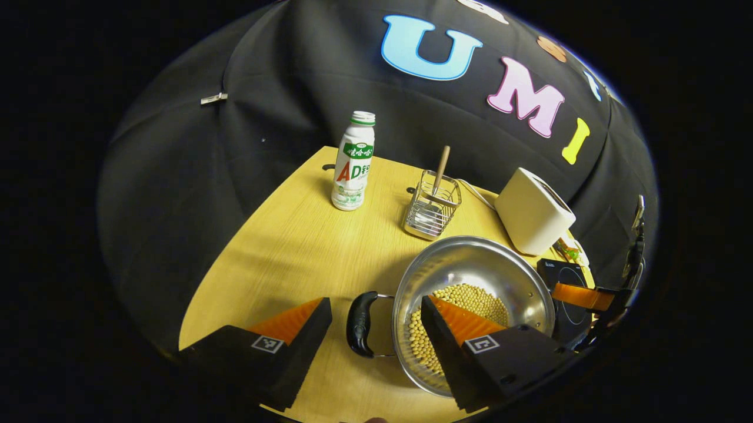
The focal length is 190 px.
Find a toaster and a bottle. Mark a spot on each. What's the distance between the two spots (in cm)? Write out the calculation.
Toaster: at (532, 211), depth ≈ 34.8 cm
Bottle: at (353, 161), depth ≈ 27.6 cm
Gap in the image plane ≈ 41.1 cm
Depth gap = 34.8 - 27.6 = 7.2 cm
Straight-line distance = √(gap in the image plane² + depth gap²) = √(41.1² + 7.2²) = 41.7 cm
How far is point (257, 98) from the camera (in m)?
0.395
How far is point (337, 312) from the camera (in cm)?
19.9
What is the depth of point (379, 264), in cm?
27.5
